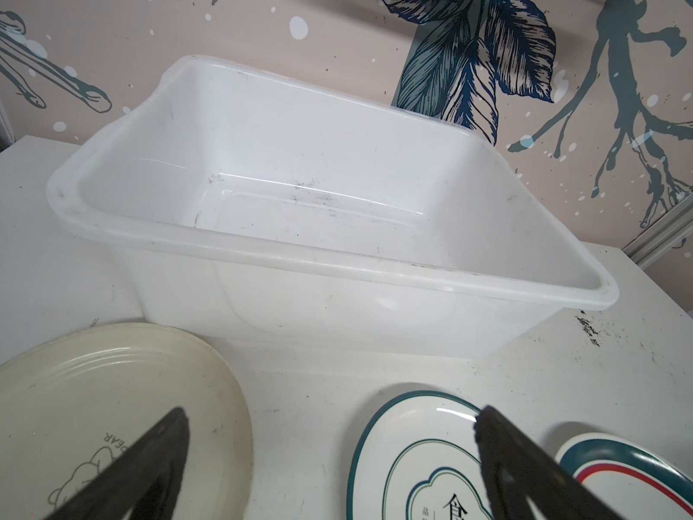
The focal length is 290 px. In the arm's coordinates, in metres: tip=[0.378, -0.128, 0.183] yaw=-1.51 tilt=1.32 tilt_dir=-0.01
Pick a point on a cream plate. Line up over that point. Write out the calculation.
Cream plate: pixel (73, 405)
Spot straight below the gripper: below the picture
Error right in the picture ≈ -0.149 m
Error up in the picture ≈ 0.057 m
Picture right, in the arm's axes = (cos(yaw), sin(yaw)) = (cos(-1.51), sin(-1.51)) = (0.061, -0.998)
Picture up, in the arm's axes = (-sin(yaw), cos(yaw)) = (0.998, 0.061)
Move = error right × picture right + error up × picture up = -0.149 × (0.061, -0.998) + 0.057 × (0.998, 0.061) = (0.048, 0.152) m
Goal = tip + move = (0.378, -0.128) + (0.048, 0.152) = (0.426, 0.024) m
Length of the move = √(0.048² + 0.152²) = 0.159 m
Lined up already (within 0.02 m)? 0.159 ≥ 0.02, so no
